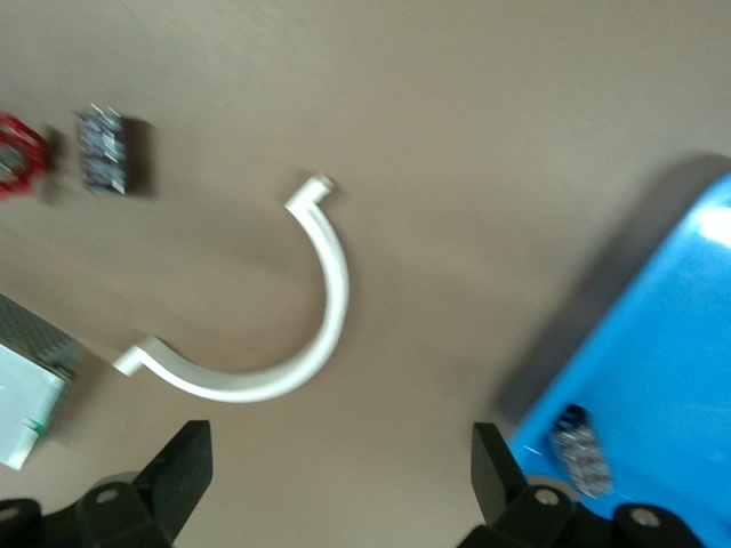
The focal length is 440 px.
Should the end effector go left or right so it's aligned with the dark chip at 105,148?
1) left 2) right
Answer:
1
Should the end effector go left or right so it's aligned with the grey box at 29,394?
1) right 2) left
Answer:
2
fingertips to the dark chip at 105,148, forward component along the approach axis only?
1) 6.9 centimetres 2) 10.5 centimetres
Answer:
2
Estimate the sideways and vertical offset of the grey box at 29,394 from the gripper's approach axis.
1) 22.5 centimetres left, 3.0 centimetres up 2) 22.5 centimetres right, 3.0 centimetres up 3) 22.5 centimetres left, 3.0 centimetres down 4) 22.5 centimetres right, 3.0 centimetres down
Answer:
3
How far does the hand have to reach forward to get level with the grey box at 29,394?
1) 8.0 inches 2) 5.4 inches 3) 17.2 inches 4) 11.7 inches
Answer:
2
